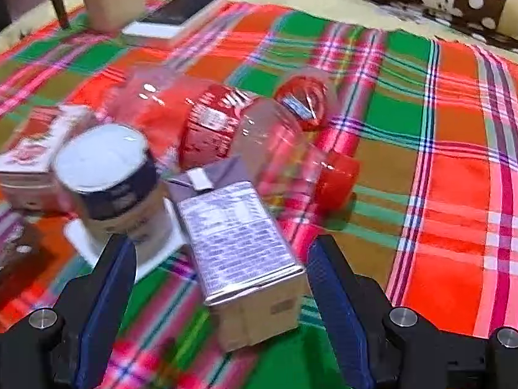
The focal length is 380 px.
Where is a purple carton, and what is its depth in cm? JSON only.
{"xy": [242, 255], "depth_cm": 13.4}
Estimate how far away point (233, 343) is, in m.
0.15
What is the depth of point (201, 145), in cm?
20.0
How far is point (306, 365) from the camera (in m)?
0.15
